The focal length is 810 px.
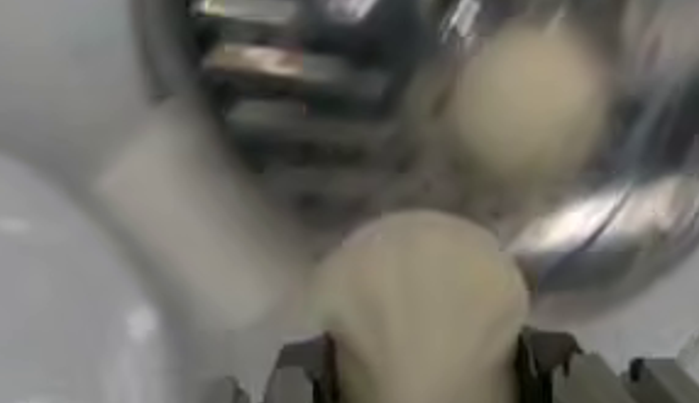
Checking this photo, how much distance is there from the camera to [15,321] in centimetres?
48.3

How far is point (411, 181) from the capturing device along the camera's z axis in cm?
39.3

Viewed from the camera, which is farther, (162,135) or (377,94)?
(377,94)

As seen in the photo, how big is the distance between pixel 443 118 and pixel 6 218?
26.0 cm

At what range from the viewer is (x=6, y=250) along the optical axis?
0.476 meters

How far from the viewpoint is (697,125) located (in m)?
0.378

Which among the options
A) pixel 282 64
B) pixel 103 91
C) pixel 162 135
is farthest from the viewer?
pixel 103 91

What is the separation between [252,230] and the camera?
326 millimetres

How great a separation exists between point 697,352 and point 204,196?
461mm

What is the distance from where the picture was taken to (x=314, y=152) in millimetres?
381

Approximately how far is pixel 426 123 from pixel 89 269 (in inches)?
8.93

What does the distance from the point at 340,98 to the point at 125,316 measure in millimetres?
207

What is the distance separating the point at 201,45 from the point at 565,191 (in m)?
0.182

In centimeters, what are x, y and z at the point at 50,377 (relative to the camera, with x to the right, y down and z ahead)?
(-17.7, 10.4, 49.0)

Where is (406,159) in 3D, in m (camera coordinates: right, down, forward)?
(0.028, -0.020, 0.393)

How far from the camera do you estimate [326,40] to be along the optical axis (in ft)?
1.242

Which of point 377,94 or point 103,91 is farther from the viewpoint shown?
point 103,91

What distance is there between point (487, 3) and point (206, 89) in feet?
0.478

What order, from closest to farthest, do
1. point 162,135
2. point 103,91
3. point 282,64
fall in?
1. point 162,135
2. point 282,64
3. point 103,91

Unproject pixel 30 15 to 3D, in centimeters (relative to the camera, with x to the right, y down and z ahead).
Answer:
(-18.8, -11.0, 48.0)

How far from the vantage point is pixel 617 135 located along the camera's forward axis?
393 mm

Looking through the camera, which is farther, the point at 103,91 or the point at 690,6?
the point at 103,91

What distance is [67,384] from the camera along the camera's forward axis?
0.493 m
